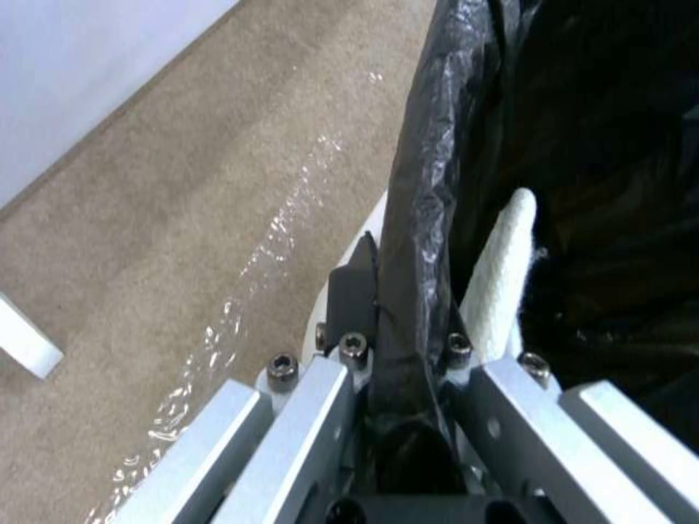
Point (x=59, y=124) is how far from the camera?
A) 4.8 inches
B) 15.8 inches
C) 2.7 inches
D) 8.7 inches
B
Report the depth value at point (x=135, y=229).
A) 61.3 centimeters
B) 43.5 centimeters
B
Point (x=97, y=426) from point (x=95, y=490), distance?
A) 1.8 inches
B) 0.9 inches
A
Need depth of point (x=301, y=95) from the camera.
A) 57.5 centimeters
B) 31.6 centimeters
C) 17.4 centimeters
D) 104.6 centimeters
A
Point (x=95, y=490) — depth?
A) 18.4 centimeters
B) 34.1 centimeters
B
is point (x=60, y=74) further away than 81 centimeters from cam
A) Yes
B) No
B
